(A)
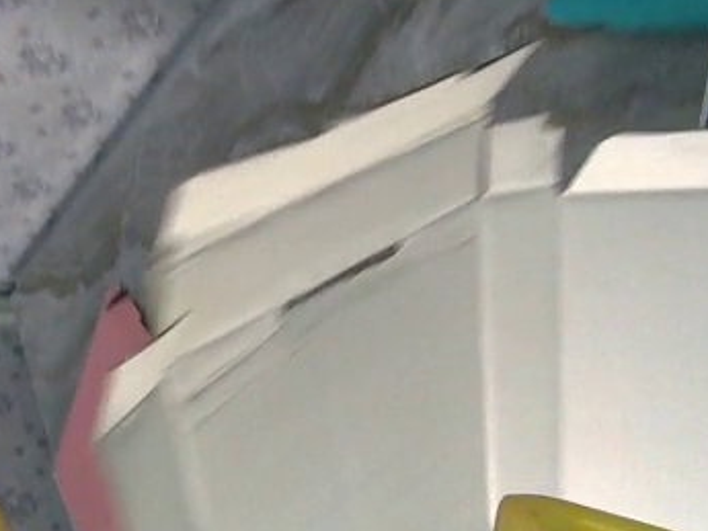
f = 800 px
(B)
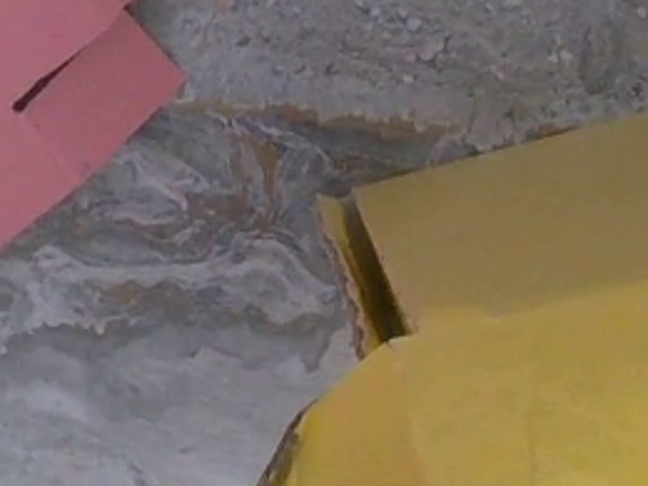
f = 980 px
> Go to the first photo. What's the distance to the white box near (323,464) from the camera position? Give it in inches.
10.0
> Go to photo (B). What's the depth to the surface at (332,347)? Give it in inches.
10.1
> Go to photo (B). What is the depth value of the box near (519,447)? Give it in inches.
5.7
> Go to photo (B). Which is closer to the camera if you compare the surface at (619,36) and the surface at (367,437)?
surface at (367,437)
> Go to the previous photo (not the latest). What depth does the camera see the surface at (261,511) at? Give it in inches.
9.3
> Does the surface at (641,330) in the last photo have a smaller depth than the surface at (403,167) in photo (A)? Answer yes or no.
Yes
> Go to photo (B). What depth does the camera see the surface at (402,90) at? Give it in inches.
9.5
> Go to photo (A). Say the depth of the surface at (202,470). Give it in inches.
8.4
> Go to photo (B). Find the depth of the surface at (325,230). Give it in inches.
9.6
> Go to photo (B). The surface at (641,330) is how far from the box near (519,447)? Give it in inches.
1.1
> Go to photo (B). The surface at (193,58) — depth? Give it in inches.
9.4
